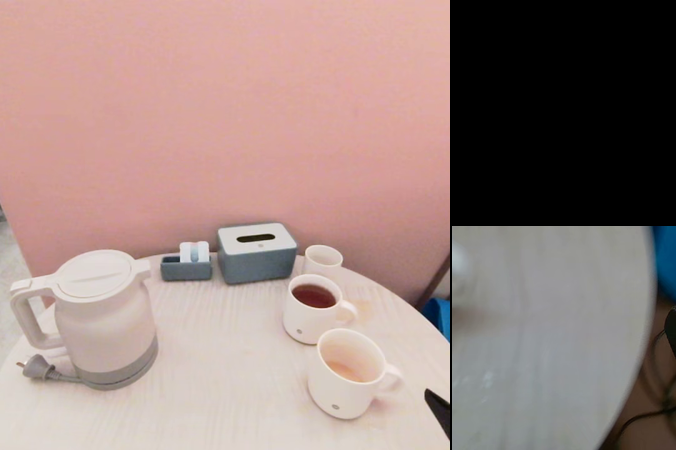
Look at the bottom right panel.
The photo places the spot at 624,316 at a depth of 24.0 cm.
In this image, the depth of the spot at 567,364 is roughly 21.7 cm.
The estimated distance from the spot at 532,250 to the spot at 586,400 is 14.1 cm.
Measured from the camera, the farther of the spot at 586,400 and the spot at 645,366 is the spot at 645,366.
Measured in 3D, the distance from the spot at 567,364 to the spot at 526,305 is 6.0 cm.
Seen from the camera, the spot at 526,305 lies at a depth of 23.3 cm.
